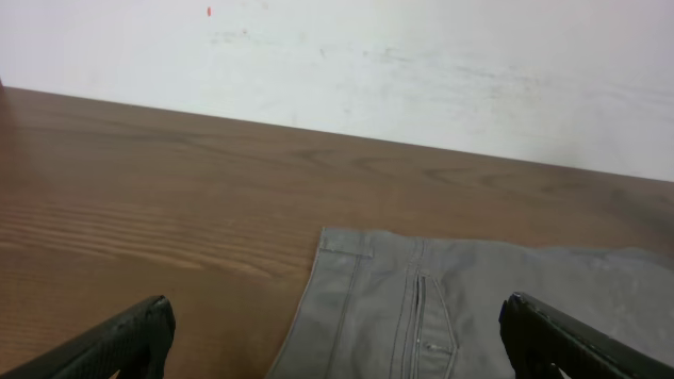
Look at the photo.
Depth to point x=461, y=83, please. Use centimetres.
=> 55.2
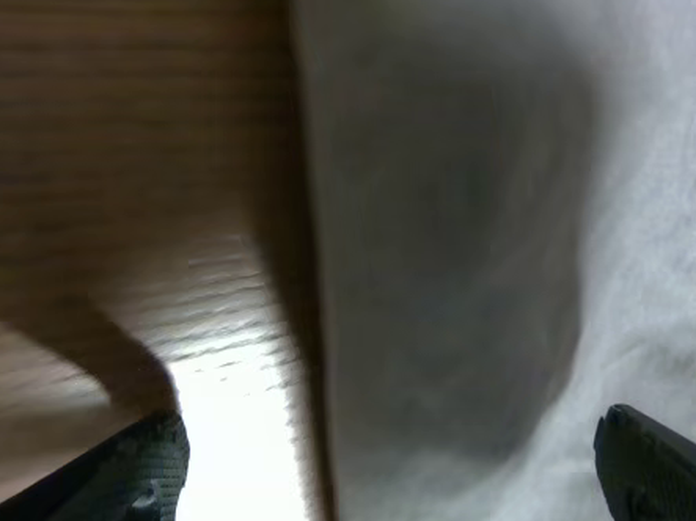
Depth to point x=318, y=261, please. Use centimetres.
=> 10.8
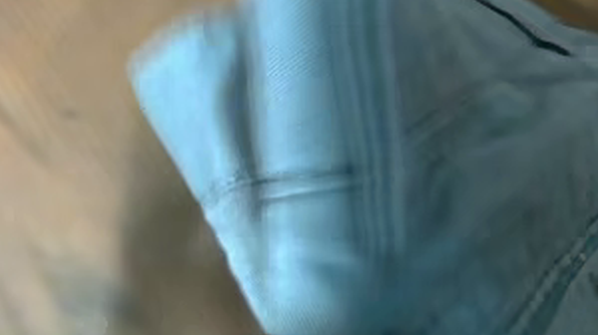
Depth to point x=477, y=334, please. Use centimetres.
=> 23.4
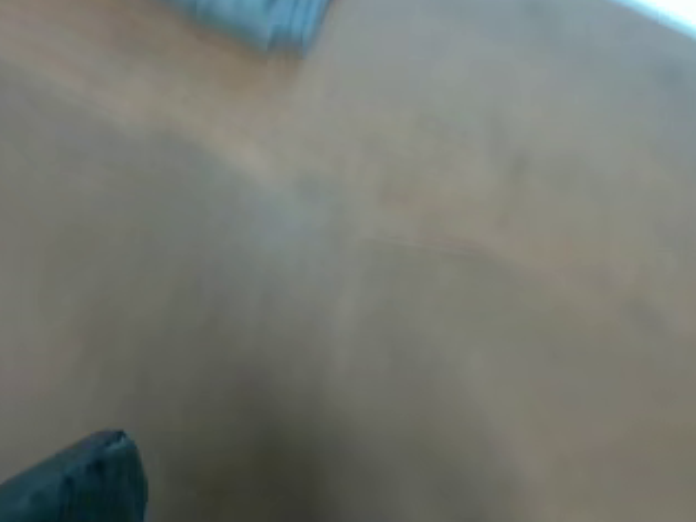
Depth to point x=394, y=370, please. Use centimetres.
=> 27.0
